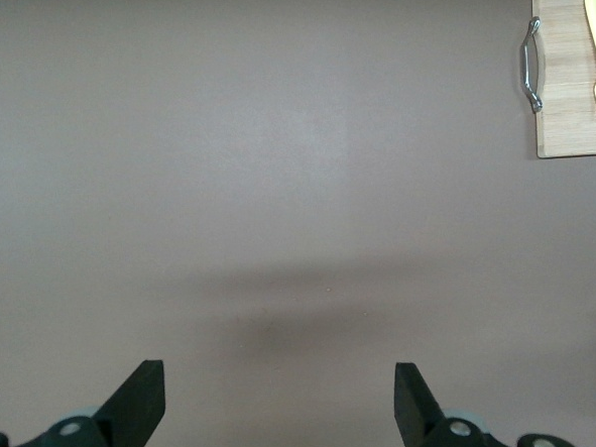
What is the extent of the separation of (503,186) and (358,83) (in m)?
0.236

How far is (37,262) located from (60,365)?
0.469ft

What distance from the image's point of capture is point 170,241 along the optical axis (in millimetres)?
521

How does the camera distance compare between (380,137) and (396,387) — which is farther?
(380,137)

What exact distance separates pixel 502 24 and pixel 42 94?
0.606m

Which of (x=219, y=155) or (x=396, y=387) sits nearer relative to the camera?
(x=396, y=387)

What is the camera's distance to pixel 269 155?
0.513 metres

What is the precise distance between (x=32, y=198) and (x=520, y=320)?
0.675 metres

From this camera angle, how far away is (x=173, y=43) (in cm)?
50.5

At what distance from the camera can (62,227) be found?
20.55 inches

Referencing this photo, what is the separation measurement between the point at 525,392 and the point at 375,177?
362 millimetres

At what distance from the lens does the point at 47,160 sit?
1.696 feet

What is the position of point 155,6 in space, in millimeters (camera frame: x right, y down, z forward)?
(-183, -279, 503)

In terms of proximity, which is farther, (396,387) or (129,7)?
(129,7)

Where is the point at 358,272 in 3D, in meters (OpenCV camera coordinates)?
(0.081, 0.066, 0.521)

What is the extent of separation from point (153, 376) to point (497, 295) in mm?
499

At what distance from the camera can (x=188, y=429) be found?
1.759 feet

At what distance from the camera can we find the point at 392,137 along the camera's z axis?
20.05 inches

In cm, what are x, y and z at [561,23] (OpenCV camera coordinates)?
(34.0, -25.8, 49.4)

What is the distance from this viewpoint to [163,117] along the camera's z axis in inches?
20.13

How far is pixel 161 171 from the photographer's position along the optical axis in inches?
20.30
